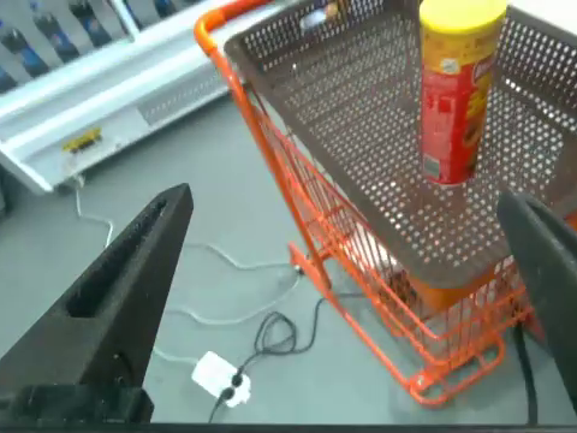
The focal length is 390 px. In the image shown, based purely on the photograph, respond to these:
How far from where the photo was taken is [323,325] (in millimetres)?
1077

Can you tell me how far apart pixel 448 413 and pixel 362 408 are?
201mm

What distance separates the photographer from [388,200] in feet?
1.656

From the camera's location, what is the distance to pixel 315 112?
622 millimetres

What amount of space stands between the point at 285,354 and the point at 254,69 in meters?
0.755

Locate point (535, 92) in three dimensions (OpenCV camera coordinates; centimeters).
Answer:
(33.3, -16.8, 51.0)

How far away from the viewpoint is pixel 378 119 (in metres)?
0.577

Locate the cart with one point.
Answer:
(363, 181)

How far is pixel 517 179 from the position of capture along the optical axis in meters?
0.462

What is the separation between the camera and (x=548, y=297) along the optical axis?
9.3cm

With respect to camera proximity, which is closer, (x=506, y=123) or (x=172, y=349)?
(x=506, y=123)

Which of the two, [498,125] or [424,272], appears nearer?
[424,272]

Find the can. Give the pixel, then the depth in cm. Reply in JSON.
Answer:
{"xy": [456, 93], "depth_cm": 35.8}

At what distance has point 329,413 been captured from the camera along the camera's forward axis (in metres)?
0.959

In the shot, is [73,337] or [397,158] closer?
[73,337]

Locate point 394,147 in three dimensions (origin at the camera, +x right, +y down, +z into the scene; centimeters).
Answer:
(14.9, -9.7, 54.4)

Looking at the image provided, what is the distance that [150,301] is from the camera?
0.327ft

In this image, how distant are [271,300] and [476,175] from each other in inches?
31.53

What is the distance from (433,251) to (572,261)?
375 millimetres
